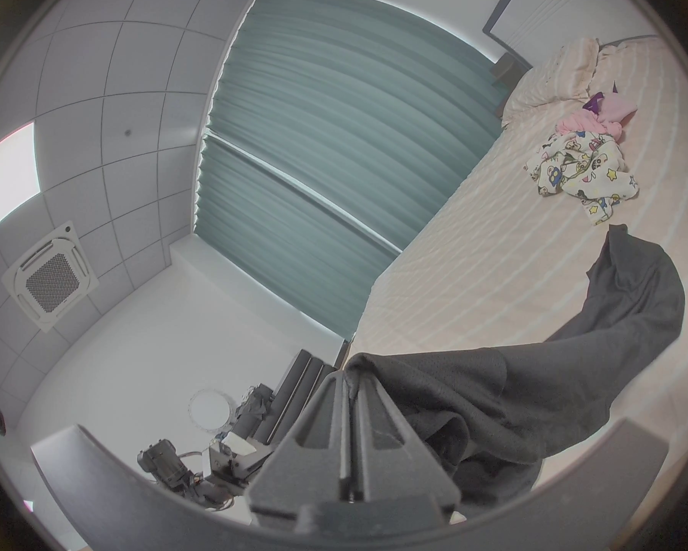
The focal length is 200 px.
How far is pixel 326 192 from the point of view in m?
1.737

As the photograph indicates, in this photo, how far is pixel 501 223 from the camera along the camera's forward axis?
525mm

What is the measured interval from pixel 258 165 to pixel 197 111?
1008mm

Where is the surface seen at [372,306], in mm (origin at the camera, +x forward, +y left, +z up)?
(1324, -194, -212)

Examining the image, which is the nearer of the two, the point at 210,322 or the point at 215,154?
the point at 215,154

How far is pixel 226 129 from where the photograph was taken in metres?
1.618

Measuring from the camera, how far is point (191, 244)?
251.5cm

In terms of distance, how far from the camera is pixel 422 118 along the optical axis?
117.8cm

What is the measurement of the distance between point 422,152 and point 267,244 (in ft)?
6.296

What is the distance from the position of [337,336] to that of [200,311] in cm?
194.5

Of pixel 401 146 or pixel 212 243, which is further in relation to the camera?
pixel 212 243

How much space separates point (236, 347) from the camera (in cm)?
226.3

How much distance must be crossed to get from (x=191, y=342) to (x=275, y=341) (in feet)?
3.615

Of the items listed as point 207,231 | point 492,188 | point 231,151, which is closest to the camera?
point 492,188

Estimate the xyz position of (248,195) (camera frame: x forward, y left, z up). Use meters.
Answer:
(1.993, 1.069, 0.893)

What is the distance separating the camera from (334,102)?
4.169 ft

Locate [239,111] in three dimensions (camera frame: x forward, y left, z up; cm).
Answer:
(147.2, 105.3, 163.9)

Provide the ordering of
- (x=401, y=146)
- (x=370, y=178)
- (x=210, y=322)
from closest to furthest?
(x=401, y=146), (x=370, y=178), (x=210, y=322)

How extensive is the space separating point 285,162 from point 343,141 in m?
0.598

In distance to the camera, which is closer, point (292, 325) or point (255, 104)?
point (255, 104)

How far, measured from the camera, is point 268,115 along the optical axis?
1454 millimetres

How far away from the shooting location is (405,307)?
87.3 centimetres

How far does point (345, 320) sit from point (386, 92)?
8.166 ft
